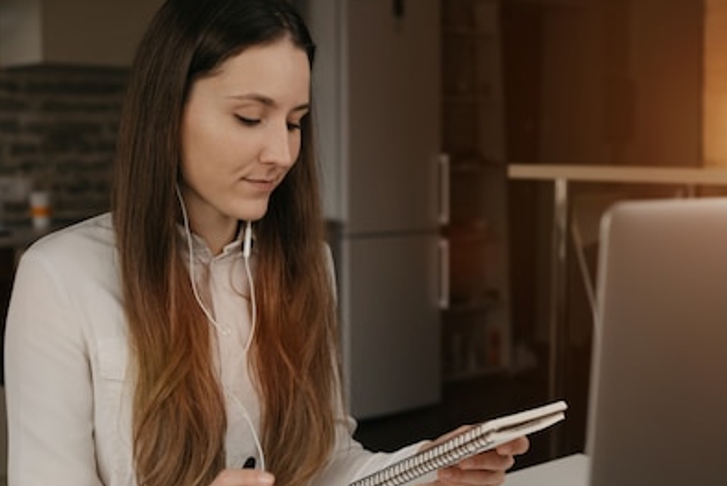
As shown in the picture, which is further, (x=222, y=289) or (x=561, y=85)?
(x=561, y=85)

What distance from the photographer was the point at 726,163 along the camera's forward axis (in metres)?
4.14

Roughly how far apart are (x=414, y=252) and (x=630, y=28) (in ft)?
9.10

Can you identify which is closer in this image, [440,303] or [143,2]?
[143,2]

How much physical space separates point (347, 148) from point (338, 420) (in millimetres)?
3327

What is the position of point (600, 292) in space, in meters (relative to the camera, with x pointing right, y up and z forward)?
(0.15, -0.03, 0.66)

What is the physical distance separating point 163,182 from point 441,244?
3961 mm

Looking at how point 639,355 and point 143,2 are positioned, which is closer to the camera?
point 639,355

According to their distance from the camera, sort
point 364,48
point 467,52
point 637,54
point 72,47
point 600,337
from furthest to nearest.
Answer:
point 637,54 > point 467,52 > point 364,48 > point 72,47 > point 600,337

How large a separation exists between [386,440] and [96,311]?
3.43 m

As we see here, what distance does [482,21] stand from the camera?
233 inches

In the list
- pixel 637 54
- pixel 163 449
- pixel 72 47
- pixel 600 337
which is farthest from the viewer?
pixel 637 54

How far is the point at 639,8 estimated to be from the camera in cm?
705

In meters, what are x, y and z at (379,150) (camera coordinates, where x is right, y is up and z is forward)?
(0.07, 0.43, 4.99)

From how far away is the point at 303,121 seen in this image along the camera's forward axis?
5.33ft

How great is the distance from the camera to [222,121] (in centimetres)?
141

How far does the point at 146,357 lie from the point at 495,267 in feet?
15.2

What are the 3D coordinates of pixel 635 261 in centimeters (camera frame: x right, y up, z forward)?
(17, -1, 67)

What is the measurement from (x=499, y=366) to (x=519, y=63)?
189 centimetres

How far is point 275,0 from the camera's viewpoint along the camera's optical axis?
1.49 meters

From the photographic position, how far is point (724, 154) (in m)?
4.13

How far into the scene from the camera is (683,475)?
738 mm

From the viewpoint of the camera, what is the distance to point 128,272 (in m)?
1.43
